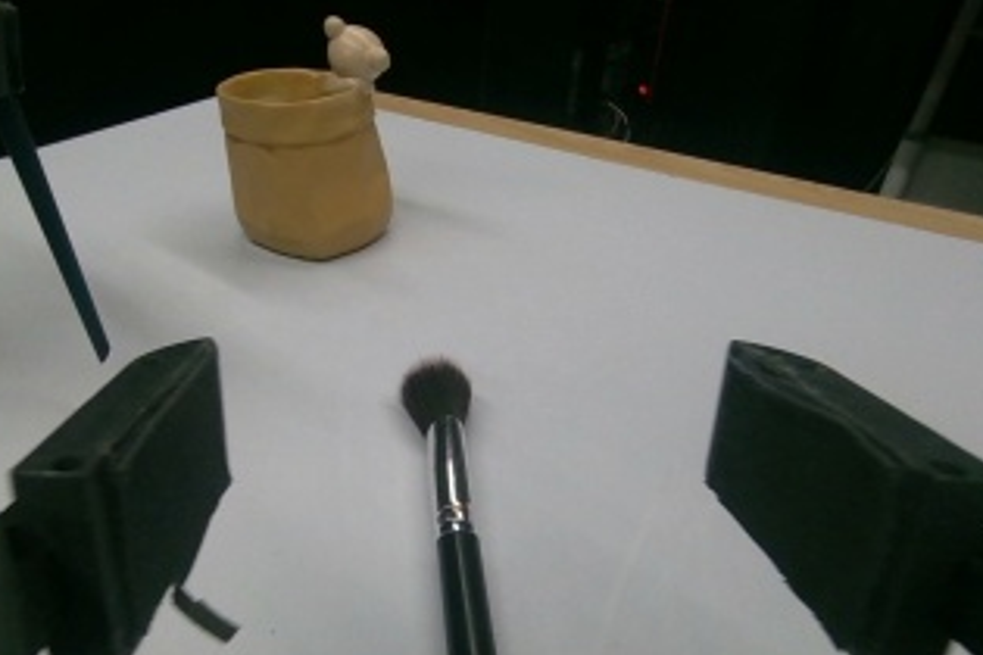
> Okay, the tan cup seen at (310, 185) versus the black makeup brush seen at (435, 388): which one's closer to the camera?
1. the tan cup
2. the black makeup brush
2
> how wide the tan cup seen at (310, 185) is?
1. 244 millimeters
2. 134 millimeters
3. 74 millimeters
3
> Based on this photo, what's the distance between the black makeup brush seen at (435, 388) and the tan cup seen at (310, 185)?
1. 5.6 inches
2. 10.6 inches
1
